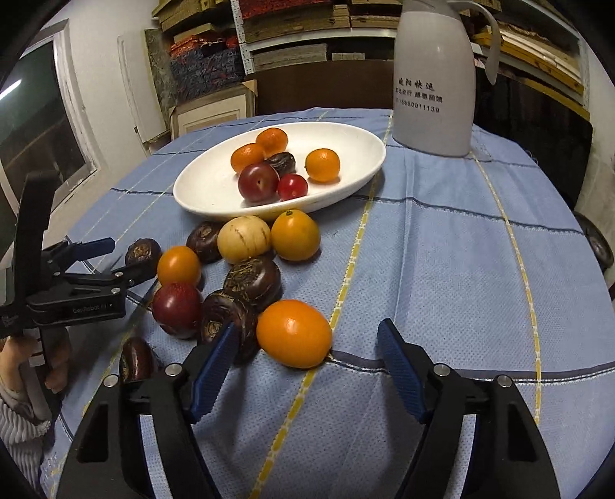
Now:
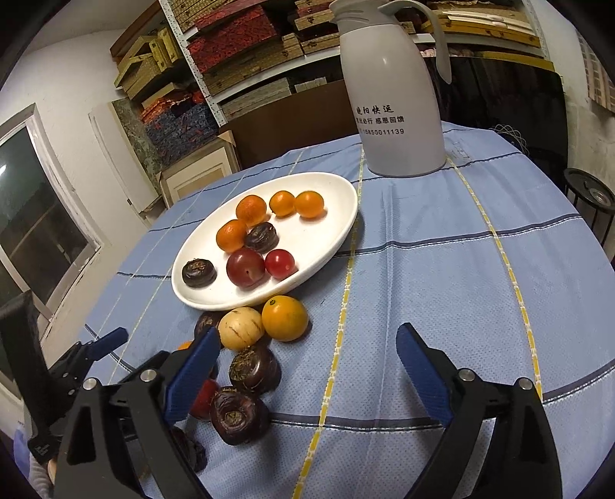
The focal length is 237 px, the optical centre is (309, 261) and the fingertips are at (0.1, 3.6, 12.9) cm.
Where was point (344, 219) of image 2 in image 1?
[369, 165]
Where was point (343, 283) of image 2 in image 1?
[358, 221]
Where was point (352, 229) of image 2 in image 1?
[373, 179]
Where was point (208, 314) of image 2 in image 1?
[207, 223]
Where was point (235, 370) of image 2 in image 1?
[234, 279]
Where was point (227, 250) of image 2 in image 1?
[240, 167]
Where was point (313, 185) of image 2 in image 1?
[340, 134]
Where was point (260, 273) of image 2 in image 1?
[271, 191]
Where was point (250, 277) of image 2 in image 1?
[261, 190]
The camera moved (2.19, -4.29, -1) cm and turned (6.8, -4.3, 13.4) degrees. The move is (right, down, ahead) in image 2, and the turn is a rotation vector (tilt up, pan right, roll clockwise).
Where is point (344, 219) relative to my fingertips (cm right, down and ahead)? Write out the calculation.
Match in image 1: (369, 165)
Lens distortion: too large to triangulate
Depth by eye ≈ 25.6 cm
Right of the camera ≈ 3.9 cm
Down from the camera ≈ -4.7 cm
From the fingertips = (right, down, depth) − fingertips = (3.9, -4.7, 25.6) − (0.1, 3.6, 12.9) = (3.8, -8.3, 12.7) cm
If I closed now, would that point be between the fingertips? no
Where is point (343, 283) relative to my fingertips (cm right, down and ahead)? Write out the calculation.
Match in image 1: (358, 221)
Lens distortion: small
Corrected for the turn = (358, 221) rotated by (-6.8, 4.3, -13.4) degrees = (368, 237)
Disparity in y = 237 − 283 = -46 px
Pixels from centre = 237 − 261 = -24 px
Depth = (focal length × move down − pixels from centre × move ahead) / disparity = (237 × (-4.29) − (-24) × (-1)) / (-46) = (-1016.73 − 24) / (-46) = -1040.73 / (-46) = 22.6 cm
Right of the camera = (x − centre x) × depth / focal length = (343 − 309) × 22.6 / 237 = 3.2 cm
Down from the camera = (y − centre y) × depth / focal length = (283 − 261) × 22.6 / 237 = 2.1 cm
From the fingertips = (right, down, depth) − fingertips = (3.2, 2.1, 22.6) − (0.1, 3.6, 12.9) = (3.1, -1.5, 9.7) cm
If I closed now, would that point be between the fingertips? no
